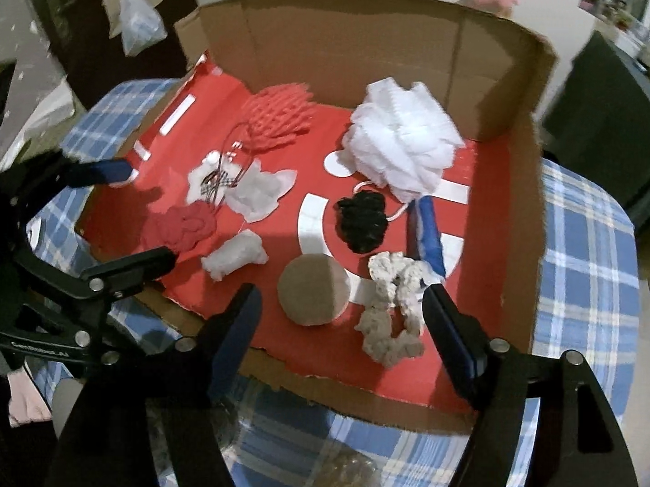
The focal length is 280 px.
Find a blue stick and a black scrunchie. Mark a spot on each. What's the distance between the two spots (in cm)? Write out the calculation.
Blue stick: at (427, 235), depth ~ 19.6 cm
Black scrunchie: at (361, 221), depth ~ 19.8 cm
Gap across the image ~ 4.9 cm
Depth gap = 19.8 - 19.6 = 0.2 cm
Distance = sqrt(gap across the image**2 + depth gap**2) = sqrt(4.9**2 + 0.2**2) = 4.9 cm
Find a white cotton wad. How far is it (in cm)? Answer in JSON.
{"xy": [236, 260], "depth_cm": 19.4}
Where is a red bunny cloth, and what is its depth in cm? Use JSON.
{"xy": [179, 226], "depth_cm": 20.6}
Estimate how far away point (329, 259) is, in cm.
20.6
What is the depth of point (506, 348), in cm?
6.7
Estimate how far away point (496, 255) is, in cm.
18.6
